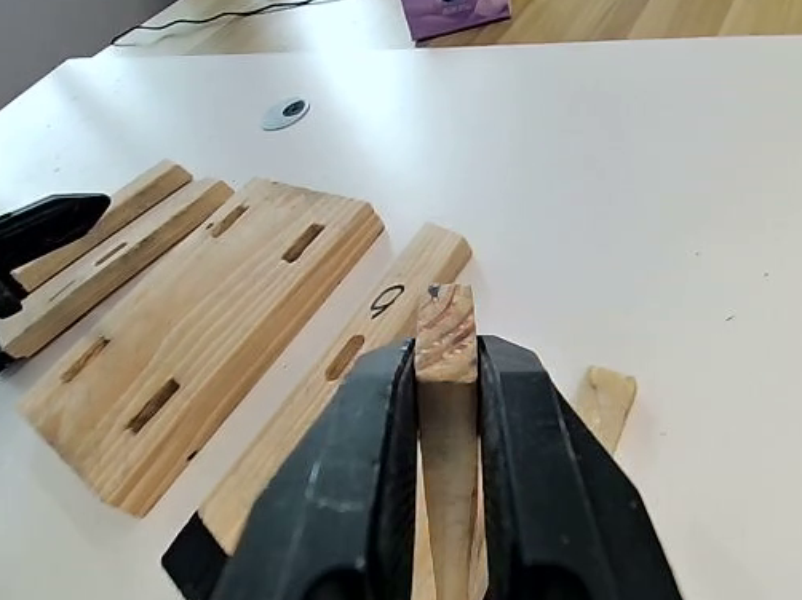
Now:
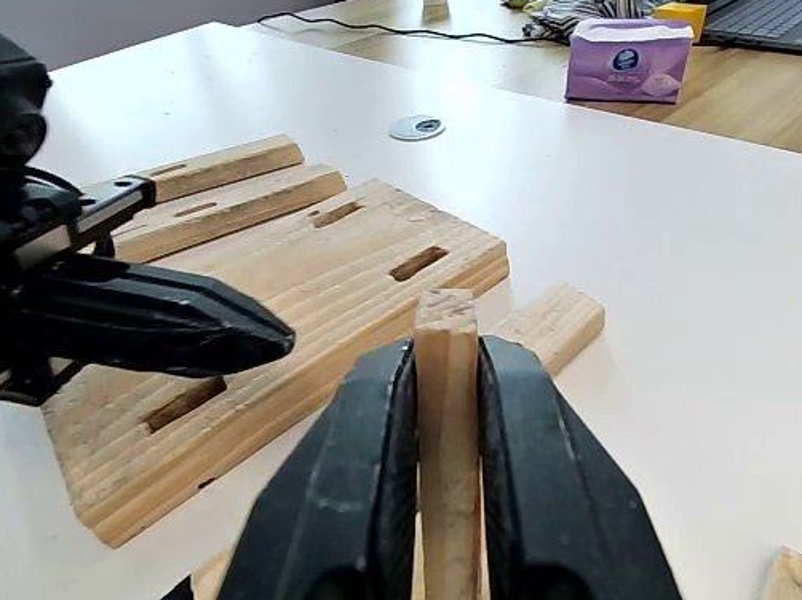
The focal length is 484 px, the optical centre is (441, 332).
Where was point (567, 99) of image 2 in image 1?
[416, 42]
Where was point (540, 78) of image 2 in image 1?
[391, 25]
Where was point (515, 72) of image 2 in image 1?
[367, 25]
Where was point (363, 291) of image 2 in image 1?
[265, 279]
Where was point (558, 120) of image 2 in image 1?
[406, 68]
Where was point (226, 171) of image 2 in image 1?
[126, 210]
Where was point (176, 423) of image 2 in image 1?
[152, 420]
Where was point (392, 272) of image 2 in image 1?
[284, 256]
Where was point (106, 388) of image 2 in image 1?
[90, 415]
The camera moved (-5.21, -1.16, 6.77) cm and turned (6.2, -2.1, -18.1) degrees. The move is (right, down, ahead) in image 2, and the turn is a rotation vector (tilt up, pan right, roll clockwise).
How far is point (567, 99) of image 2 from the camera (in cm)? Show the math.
In image 1: (416, 42)
Lens distortion: small
Without the rotation = (416, 42) rotated by (-6.2, 2.1, 18.1) degrees = (513, 117)
Parallax in x = 513 - 567 = -54 px
Pixels from centre = 513 - 441 = 72 px
Depth = (focal length · move right - pixels from centre · move ahead) / parallax = (484 · (-5.21) - 72 · 6.77) / (-54) = (-2521.64 - 487.44) / (-54) = -3009.08 / (-54) = 55.7 cm
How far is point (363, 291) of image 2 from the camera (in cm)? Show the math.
In image 1: (265, 279)
Lens distortion: small
Without the rotation = (265, 279) rotated by (-6.2, 2.1, 18.1) degrees = (303, 283)
Parallax in x = 303 - 363 = -60 px
Pixels from centre = 303 - 441 = -138 px
Depth = (focal length · move right - pixels from centre · move ahead) / parallax = (484 · (-5.21) - (-138) · 6.77) / (-60) = (-2521.64 - (-934.26)) / (-60) = -1587.38 / (-60) = 26.5 cm
